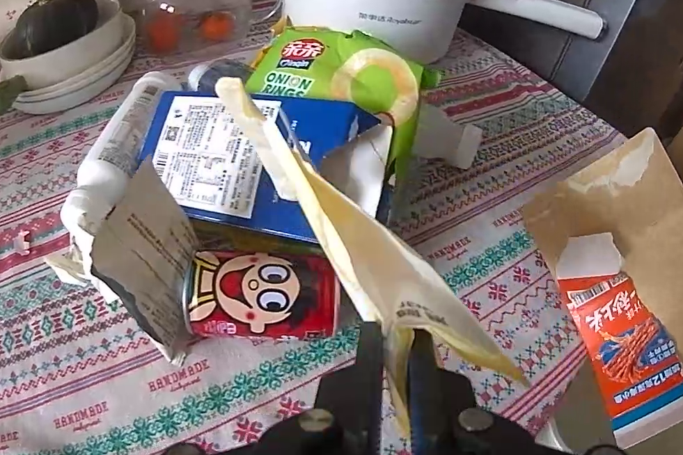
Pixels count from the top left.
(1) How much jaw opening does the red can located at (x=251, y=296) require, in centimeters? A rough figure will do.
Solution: Probably around 5 cm.
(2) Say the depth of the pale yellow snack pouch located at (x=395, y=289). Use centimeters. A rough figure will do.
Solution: Looks like 14 cm.
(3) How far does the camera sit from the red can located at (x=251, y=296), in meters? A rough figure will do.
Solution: Roughly 0.22 m from the viewpoint.
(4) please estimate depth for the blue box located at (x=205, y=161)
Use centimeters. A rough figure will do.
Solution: 26 cm, roughly.
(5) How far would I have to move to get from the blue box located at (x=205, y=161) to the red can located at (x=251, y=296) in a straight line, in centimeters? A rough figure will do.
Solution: roughly 11 cm
